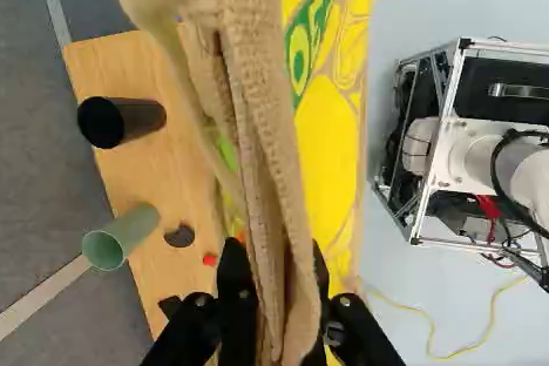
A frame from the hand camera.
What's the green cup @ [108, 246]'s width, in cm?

7.3 centimeters

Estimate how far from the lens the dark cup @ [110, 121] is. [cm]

54.0 centimeters

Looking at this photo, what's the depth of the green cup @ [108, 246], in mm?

593 millimeters

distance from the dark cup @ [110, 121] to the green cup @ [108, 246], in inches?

10.4 inches

